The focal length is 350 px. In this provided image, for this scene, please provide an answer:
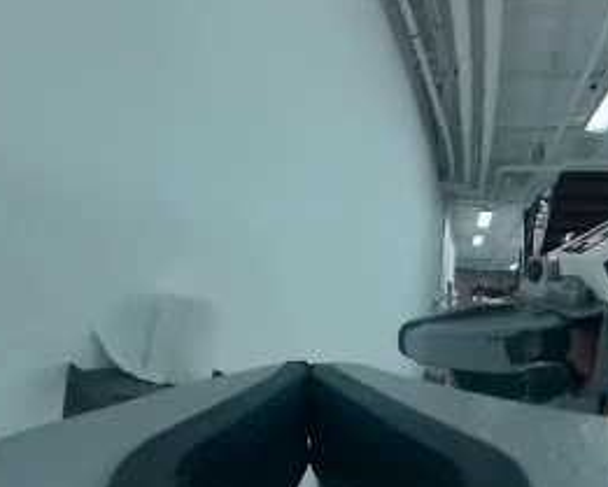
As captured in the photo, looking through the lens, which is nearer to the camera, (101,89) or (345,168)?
(101,89)

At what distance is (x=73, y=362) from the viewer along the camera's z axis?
34.2 centimetres

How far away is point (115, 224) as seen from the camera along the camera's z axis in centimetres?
37.8

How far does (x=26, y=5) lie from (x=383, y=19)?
1519mm

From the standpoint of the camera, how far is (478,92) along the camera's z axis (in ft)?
7.112

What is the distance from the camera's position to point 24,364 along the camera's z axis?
292mm

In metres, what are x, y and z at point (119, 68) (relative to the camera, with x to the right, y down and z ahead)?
(-0.216, -0.198, 0.348)

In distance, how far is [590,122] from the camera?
6.652 ft

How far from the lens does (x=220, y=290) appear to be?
0.563 m

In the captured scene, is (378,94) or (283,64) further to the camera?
(378,94)

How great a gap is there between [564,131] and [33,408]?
3.761 m

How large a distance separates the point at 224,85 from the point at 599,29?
2450mm

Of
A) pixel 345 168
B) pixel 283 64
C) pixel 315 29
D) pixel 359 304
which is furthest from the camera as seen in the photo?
pixel 359 304

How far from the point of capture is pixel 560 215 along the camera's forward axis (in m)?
3.695

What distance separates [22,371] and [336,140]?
879 millimetres

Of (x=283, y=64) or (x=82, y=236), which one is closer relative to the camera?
(x=82, y=236)

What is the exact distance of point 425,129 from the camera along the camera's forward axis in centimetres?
255.0

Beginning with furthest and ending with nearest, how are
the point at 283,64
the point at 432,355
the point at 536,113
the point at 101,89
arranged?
the point at 536,113 > the point at 283,64 > the point at 101,89 > the point at 432,355

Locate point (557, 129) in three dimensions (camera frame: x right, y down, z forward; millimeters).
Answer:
(2188, -923, 2511)

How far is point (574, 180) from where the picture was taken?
3.456 meters

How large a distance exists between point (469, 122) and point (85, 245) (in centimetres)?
263.6

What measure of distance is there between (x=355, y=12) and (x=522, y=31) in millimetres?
1539

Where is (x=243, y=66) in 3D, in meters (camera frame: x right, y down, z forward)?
(-0.106, -0.303, 0.550)
